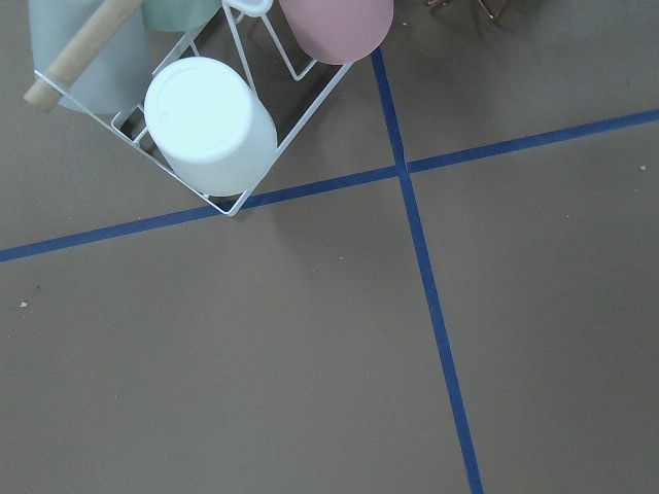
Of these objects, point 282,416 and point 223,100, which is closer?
point 223,100

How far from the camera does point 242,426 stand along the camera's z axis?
40.1 centimetres

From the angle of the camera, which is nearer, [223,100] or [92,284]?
[223,100]

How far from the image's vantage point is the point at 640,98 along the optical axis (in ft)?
1.35

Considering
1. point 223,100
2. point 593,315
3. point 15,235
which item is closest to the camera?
point 223,100

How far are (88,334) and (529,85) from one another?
439 millimetres

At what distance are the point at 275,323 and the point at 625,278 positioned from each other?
0.29 m

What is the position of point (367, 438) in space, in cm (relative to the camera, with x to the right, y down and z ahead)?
(3.1, 15.6, 39.6)

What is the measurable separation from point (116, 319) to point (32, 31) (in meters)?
0.23

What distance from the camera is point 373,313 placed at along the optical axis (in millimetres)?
404

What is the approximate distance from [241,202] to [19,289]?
0.21m

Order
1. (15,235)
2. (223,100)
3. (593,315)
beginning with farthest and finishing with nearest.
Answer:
(15,235)
(593,315)
(223,100)

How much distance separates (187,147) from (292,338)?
20.2 centimetres

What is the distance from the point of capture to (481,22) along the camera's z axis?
0.42 meters

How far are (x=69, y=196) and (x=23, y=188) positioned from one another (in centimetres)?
4.4

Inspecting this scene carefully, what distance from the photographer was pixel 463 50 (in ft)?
1.38

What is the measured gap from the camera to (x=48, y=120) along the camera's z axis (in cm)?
43.1

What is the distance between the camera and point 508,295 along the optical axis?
1.316ft

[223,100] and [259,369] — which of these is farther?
[259,369]

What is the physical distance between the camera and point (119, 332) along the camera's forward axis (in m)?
0.41

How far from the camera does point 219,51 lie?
1.409 ft

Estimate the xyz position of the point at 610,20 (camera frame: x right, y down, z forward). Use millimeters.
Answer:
(246, -202, 417)

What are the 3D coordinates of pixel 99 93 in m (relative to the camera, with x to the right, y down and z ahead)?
(-0.151, -0.102, 0.312)
